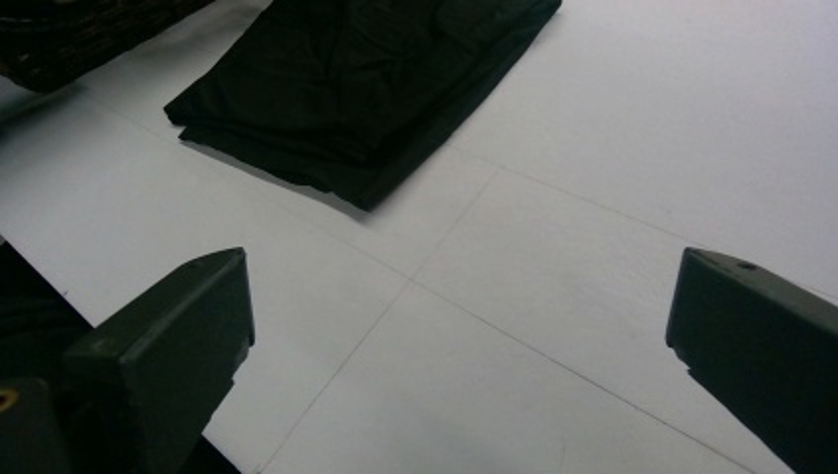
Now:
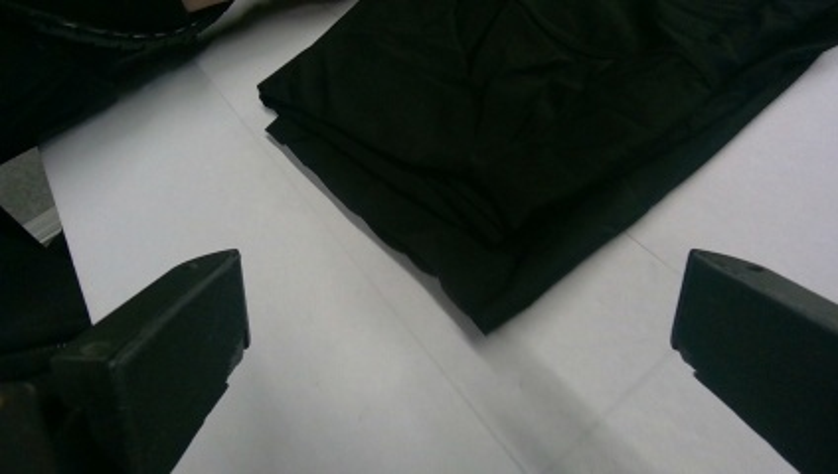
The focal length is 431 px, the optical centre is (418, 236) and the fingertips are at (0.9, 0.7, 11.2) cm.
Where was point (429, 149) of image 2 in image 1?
[307, 120]
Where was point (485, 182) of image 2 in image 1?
[349, 128]
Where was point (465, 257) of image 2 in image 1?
[345, 174]
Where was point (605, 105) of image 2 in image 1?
[416, 75]
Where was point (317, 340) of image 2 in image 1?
[251, 248]
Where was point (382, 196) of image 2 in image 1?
[280, 155]
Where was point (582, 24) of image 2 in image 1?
[395, 36]
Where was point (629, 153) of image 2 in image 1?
[435, 96]
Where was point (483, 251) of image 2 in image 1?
[356, 168]
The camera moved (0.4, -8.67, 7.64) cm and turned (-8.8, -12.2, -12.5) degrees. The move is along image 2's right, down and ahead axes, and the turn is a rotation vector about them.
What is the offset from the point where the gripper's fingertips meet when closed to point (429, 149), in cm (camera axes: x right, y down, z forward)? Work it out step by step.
In image 1: (307, 120)
Lens distortion: small
With the camera's turn undone = (307, 120) rotated by (8.8, 12.2, 12.5) degrees = (433, 37)
Shift in y = 37 - 149 = -112 px
Pixels from centre = 37 - 236 = -199 px
Depth = (focal length * move down - pixels from centre * move ahead) / shift = (431 * (-8.67) - (-199) * 7.64) / (-112) = (-3736.77 - (-1520.36)) / (-112) = -2216.41 / (-112) = 19.8 cm
Right of the camera = (x - centre x) * depth / focal length = (429 - 418) * 19.8 / 431 = 0.5 cm
Down from the camera = (y - centre y) * depth / focal length = (149 - 236) * 19.8 / 431 = -4.0 cm
Offset = (right, down, depth) - fingertips = (0.5, -4.0, 19.8) - (0.9, 0.7, 11.2) = (-0.4, -4.7, 8.6) cm
Is that point where the fingertips would close? no
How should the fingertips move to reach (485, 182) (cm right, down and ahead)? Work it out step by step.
In image 1: (349, 128)
Lens distortion: small
With the camera's turn undone = (349, 128) rotated by (8.8, 12.2, 12.5) degrees = (473, 52)
Shift in y = 52 - 182 = -130 px
Pixels from centre = 52 - 236 = -184 px
Depth = (focal length * move down - pixels from centre * move ahead) / shift = (431 * (-8.67) - (-184) * 7.64) / (-130) = (-3736.77 - (-1405.76)) / (-130) = -2331.01 / (-130) = 17.9 cm
Right of the camera = (x - centre x) * depth / focal length = (485 - 418) * 17.9 / 431 = 2.8 cm
Down from the camera = (y - centre y) * depth / focal length = (182 - 236) * 17.9 / 431 = -2.2 cm
Offset = (right, down, depth) - fingertips = (2.8, -2.2, 17.9) - (0.9, 0.7, 11.2) = (1.9, -2.9, 6.7) cm
Is that point where the fingertips would close? no
